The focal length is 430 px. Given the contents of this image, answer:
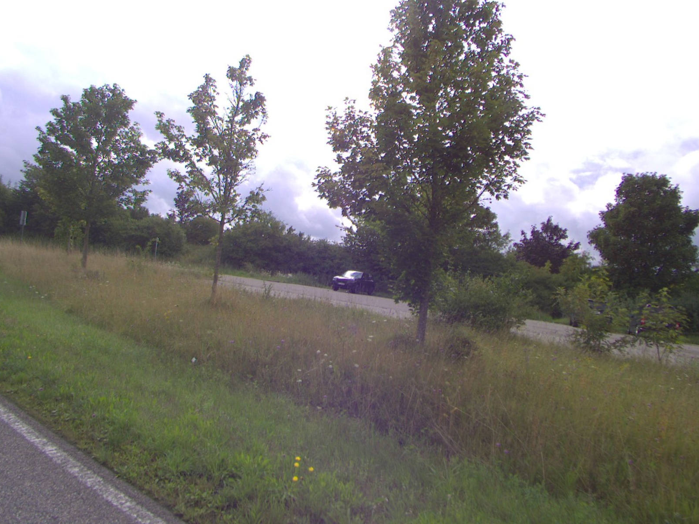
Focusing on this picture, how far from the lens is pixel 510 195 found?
334 inches

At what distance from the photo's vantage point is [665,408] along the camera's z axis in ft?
19.6

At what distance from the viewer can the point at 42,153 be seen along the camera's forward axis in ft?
51.3

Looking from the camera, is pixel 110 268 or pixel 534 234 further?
pixel 534 234

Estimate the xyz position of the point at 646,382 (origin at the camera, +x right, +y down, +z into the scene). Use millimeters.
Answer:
(5500, 2160, 8152)

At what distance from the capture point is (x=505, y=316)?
12.6 metres

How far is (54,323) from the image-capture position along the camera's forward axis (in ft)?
26.3

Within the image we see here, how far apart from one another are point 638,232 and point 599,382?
2811 centimetres

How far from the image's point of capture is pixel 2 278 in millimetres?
13566

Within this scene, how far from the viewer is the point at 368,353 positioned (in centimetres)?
710

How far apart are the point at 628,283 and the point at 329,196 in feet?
100

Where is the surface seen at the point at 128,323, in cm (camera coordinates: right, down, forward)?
(-462, 123, 881)

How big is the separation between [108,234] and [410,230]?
42.5m

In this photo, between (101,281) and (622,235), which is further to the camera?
(622,235)

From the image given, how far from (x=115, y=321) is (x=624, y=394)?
9.59 meters

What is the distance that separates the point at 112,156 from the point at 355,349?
14022 millimetres

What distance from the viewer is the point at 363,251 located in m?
38.4

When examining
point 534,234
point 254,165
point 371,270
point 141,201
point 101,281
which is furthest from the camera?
point 534,234

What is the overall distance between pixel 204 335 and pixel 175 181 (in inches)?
188

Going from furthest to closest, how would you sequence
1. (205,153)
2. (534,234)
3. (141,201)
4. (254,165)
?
(534,234) > (141,201) > (254,165) > (205,153)

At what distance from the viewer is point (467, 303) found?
40.5ft

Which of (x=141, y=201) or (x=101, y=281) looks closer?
(x=101, y=281)

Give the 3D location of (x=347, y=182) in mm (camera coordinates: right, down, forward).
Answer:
(-57, -1511, 8530)
